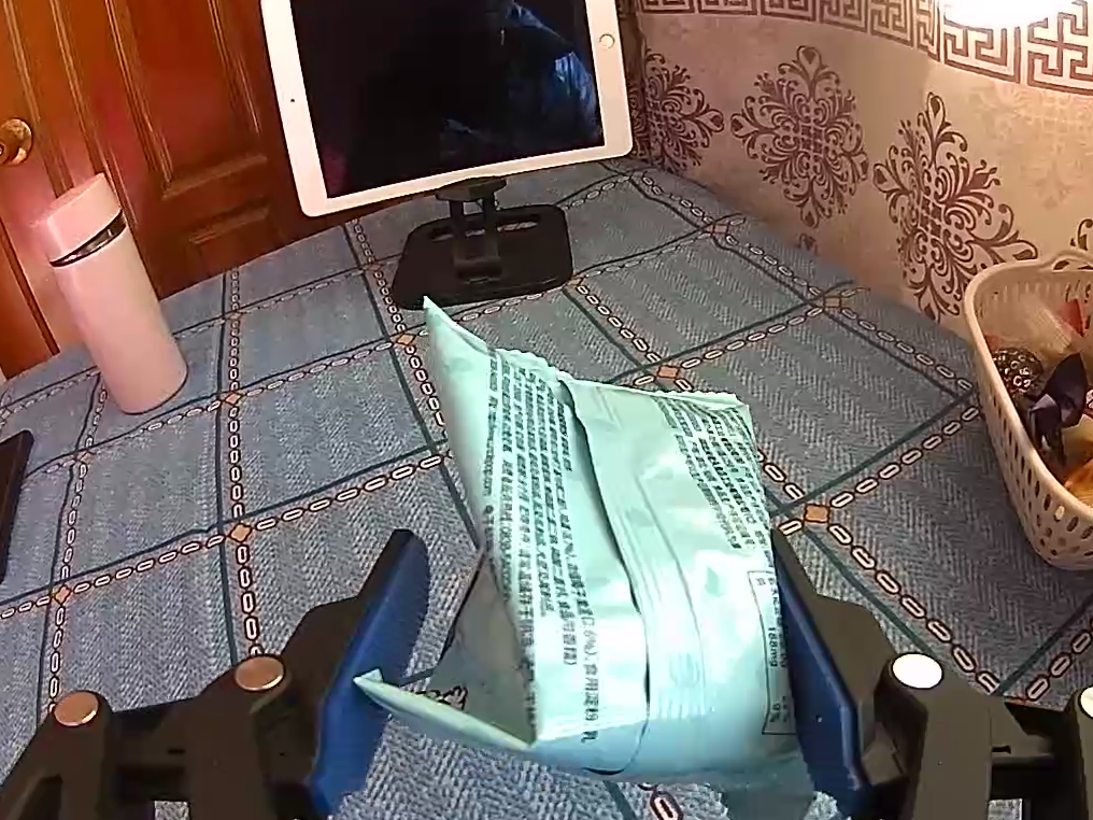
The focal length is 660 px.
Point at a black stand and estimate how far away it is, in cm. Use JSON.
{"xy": [482, 255], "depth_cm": 47.6}
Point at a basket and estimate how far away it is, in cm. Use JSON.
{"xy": [1021, 467], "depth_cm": 21.6}
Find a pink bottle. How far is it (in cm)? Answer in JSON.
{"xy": [110, 295], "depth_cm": 35.6}
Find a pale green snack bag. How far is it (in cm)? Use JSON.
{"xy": [642, 554], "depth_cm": 9.3}
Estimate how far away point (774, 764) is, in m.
0.087
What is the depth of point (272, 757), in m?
0.063
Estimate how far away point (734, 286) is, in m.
0.445
